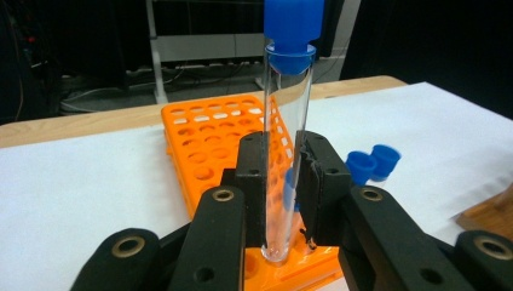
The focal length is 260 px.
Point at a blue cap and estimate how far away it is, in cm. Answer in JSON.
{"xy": [361, 163], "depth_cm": 14.9}
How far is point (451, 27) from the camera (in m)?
0.97
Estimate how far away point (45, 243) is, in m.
0.21
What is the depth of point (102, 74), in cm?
153.6
